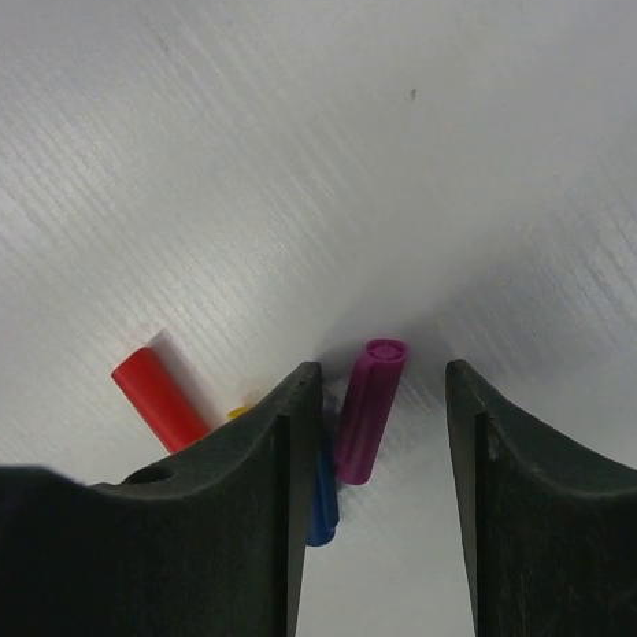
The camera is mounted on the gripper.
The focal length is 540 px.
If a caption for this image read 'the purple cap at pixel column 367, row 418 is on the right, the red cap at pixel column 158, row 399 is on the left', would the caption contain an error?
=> no
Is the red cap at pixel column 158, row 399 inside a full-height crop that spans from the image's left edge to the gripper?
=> yes
